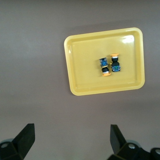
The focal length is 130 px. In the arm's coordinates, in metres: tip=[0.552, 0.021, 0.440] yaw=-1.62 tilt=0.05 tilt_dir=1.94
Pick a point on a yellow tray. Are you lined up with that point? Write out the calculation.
Yellow tray: at (84, 66)
Going straight down, the gripper lands at: (82, 80)
Error right in the image ≈ 0.009 m
Error up in the image ≈ 0.064 m
Image right, in the arm's axes = (cos(yaw), sin(yaw)) = (cos(-1.62), sin(-1.62)) = (-0.049, -0.999)
Image up, in the arm's axes = (-sin(yaw), cos(yaw)) = (0.999, -0.049)
Move = error right × image right + error up × image up = 0.009 × (-0.049, -0.999) + 0.064 × (0.999, -0.049) = (0.063, -0.012) m
New position = tip + move = (0.552, 0.021) + (0.063, -0.012) = (0.615, 0.009) m
Distance to move = √(0.063² + (-0.012)²) = 0.064 m
Lined up (within 0.02 m)? 0.064 ≥ 0.02, so no
